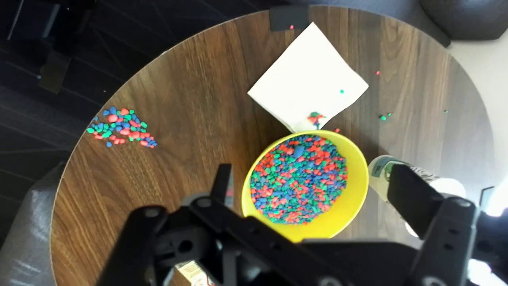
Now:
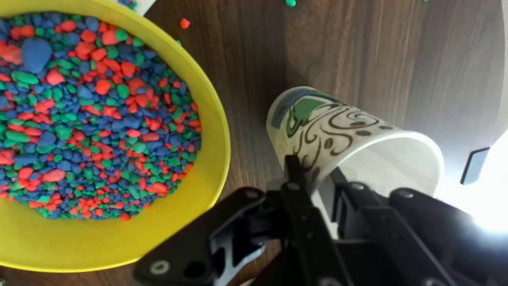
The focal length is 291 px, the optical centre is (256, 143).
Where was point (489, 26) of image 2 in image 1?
[482, 120]
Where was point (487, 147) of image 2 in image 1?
[492, 186]
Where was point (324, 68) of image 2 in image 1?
[396, 146]
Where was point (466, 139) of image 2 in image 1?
[478, 182]
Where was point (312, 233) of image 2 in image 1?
on the gripper
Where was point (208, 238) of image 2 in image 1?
on the gripper
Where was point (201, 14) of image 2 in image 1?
[344, 126]
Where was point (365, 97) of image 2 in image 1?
[417, 159]
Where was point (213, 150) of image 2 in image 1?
[355, 188]
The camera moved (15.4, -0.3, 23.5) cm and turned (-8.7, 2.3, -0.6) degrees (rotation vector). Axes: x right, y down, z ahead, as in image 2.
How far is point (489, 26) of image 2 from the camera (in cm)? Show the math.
Same point in image 1: (482, 120)
Lens distortion: small
Without the rotation = (482, 120) rotated by (8.7, -2.3, 0.6) degrees = (469, 78)
Shift in y = 78 − 26 = 52 px
Pixels from centre = 78 − 143 = -65 px
Depth = (focal length × move down − pixels from centre × move ahead) ÷ shift = (291 × (-0.3) − (-65) × 23.5) ÷ 52 = (-87.3 − (-1527.5)) ÷ 52 = 1440.2 ÷ 52 = 27.7 cm
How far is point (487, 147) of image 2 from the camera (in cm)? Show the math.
Same point in image 1: (492, 186)
Lens distortion: small
Without the rotation = (492, 186) rotated by (8.7, -2.3, 0.6) degrees = (471, 143)
Shift in x = 471 − 487 = -16 px
Pixels from centre = 471 − 256 = 215 px
Depth = (focal length × move right − pixels from centre × move ahead) ÷ shift = (291 × 15.4 − 215 × 23.5) ÷ (-16) = (4481.4 − 5052.5) ÷ (-16) = -571.1 ÷ (-16) = 35.7 cm
